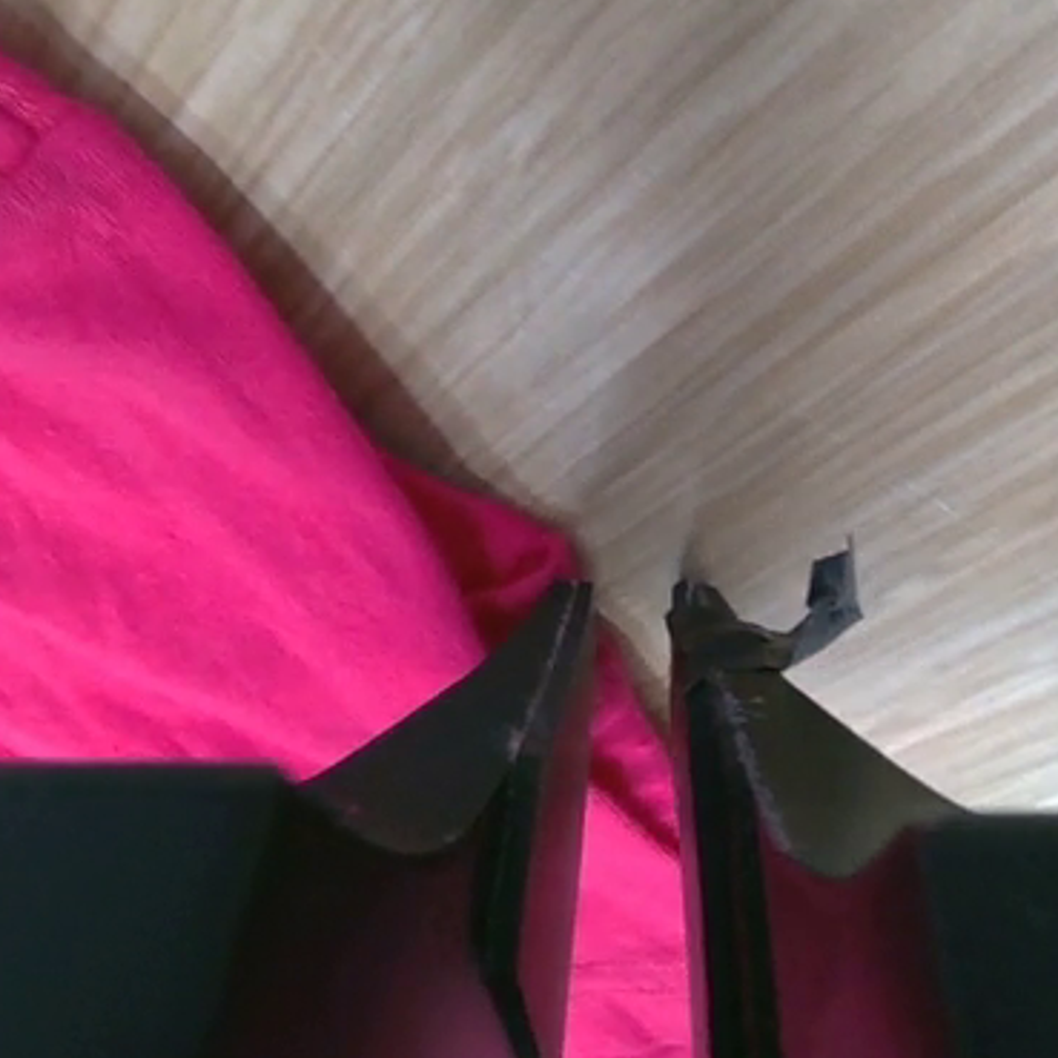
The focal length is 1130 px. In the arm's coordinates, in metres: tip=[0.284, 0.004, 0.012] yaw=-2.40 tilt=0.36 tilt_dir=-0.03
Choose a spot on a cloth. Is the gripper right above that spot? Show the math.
Cloth: pixel (61, 511)
Going straight down, the gripper lands at: (634, 601)
Gap right in the picture ≈ -0.081 m
Gap up in the picture ≈ 0.006 m
Picture right, in the arm's axes = (cos(yaw), sin(yaw)) = (cos(-2.40), sin(-2.40)) = (-0.737, -0.675)
Picture up, in the arm's axes = (-sin(yaw), cos(yaw)) = (0.675, -0.737)
Move = gap right * picture right + gap up * picture up = -0.081 * (-0.737, -0.675) + 0.006 * (0.675, -0.737) = (0.064, 0.050) m
New position = tip + move = (0.284, 0.004) + (0.064, 0.050) = (0.348, 0.054) m
Distance to move = sqrt(0.064^2 + 0.050^2) = 0.081 m
Lined up (within 0.02 m)? 0.081 >= 0.02, so no
